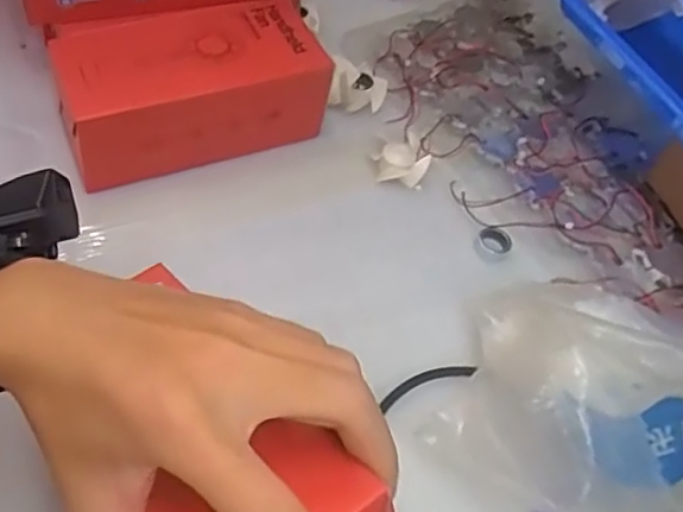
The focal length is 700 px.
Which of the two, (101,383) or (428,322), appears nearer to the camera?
(101,383)

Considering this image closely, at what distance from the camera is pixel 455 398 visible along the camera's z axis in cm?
41.5

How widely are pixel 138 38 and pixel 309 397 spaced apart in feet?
1.078

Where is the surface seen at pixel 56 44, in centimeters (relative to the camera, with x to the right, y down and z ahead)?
(-19.5, -14.5, 45.0)

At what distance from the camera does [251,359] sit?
8.96 inches

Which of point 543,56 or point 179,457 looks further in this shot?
point 543,56

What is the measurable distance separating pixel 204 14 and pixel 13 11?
20.7 cm

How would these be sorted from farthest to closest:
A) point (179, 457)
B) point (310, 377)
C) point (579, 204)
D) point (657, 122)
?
point (657, 122) > point (579, 204) > point (310, 377) > point (179, 457)

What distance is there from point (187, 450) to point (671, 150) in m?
0.454

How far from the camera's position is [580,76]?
619 millimetres

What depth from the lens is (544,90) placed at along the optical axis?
23.47 inches

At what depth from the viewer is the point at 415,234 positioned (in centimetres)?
50.3

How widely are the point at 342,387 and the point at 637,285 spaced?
302 mm

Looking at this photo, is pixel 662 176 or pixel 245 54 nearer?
pixel 245 54

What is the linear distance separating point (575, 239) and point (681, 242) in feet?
0.237

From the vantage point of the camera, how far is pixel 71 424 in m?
0.221

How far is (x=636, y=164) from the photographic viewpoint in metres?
0.564

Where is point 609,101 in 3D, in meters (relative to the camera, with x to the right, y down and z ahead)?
(0.215, -0.127, 0.597)

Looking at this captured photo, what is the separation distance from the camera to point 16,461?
0.370m

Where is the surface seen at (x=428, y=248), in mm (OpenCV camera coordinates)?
(58, -6, 498)

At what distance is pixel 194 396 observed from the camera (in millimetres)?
212

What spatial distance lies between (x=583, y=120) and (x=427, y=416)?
11.62 inches

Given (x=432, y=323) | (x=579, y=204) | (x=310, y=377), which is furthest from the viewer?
(x=579, y=204)
